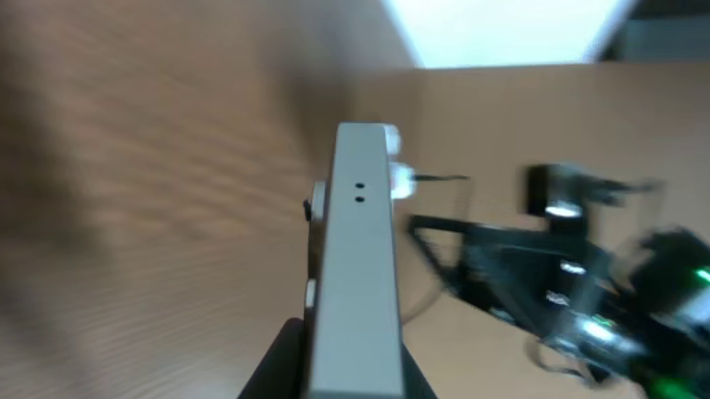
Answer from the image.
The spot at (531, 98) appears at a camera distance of 0.996 m.
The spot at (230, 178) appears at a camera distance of 0.320 m.
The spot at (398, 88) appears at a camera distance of 0.859 m.
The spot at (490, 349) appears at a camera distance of 0.993 m.
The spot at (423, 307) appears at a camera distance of 1.042 m.
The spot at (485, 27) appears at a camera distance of 0.819 m.
